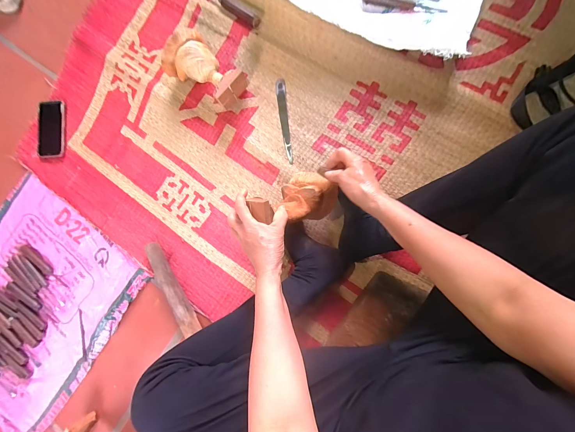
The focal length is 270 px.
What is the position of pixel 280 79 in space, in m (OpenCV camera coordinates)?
(-0.016, -0.309, 0.623)

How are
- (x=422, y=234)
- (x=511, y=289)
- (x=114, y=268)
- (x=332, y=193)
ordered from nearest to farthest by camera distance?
(x=511, y=289)
(x=422, y=234)
(x=332, y=193)
(x=114, y=268)

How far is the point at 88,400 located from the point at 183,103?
0.792 m

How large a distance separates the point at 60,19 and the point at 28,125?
283 mm

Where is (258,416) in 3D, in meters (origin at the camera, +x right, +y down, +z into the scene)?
(-0.034, 0.233, 0.319)

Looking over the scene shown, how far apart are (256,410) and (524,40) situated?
78.7 centimetres

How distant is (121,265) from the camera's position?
26.85 inches

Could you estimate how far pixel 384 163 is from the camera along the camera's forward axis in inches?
23.24

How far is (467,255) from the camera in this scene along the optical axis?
13.06 inches

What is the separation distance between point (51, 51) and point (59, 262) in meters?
0.541

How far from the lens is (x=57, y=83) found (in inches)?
28.04

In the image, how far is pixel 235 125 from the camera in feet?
2.114

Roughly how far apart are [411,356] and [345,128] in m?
0.451

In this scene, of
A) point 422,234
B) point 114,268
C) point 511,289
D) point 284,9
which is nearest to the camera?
point 511,289

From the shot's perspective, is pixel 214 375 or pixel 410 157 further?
pixel 410 157

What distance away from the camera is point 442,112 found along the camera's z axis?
0.567 metres

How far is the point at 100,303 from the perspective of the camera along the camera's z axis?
0.692 m

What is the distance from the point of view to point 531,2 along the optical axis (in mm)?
524

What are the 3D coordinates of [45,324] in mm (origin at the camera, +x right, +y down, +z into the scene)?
(-637, 284, 722)

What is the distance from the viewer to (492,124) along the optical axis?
0.551 metres

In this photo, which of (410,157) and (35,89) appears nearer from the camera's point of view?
(410,157)

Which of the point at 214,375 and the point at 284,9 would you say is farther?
the point at 284,9

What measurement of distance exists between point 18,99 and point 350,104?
85.3 centimetres
